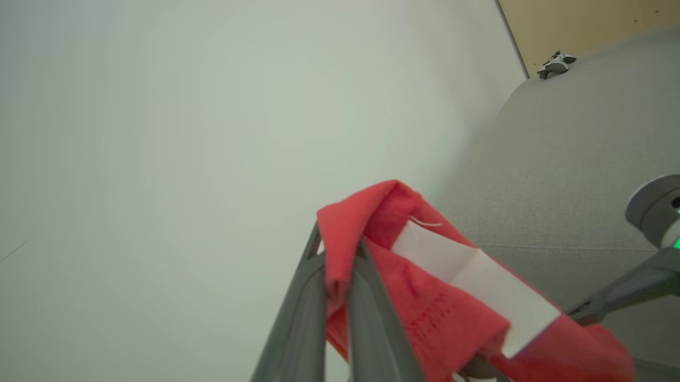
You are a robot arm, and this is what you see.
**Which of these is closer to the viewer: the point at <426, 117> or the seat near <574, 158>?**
The seat near <574, 158>.

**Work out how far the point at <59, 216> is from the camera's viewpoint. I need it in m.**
About 0.479 m.

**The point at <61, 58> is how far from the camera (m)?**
About 0.481 m.

